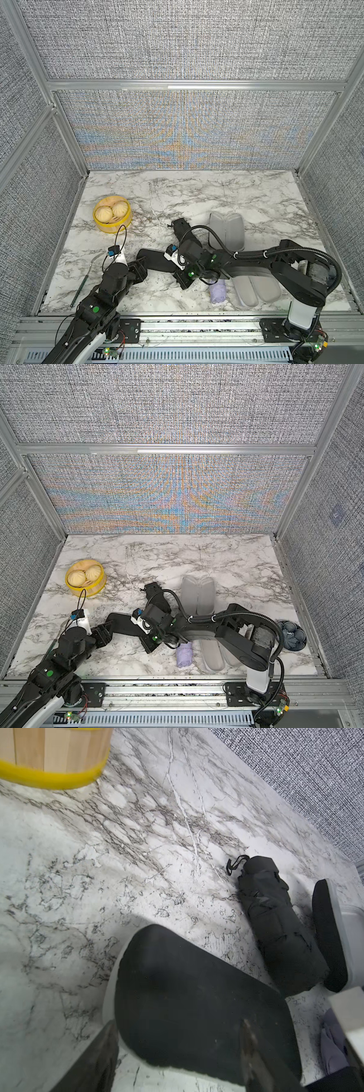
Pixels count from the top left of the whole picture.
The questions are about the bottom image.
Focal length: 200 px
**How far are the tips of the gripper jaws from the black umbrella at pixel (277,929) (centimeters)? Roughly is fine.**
18 centimeters

